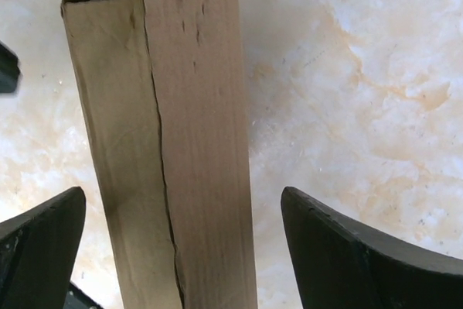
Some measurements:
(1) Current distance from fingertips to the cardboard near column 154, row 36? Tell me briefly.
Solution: The cardboard near column 154, row 36 lies roughly 8.1 cm from the fingertips.
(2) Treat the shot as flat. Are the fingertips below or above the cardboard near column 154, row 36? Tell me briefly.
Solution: The fingertips appear below the cardboard near column 154, row 36 in the shot.
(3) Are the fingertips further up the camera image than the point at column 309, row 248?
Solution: Yes.
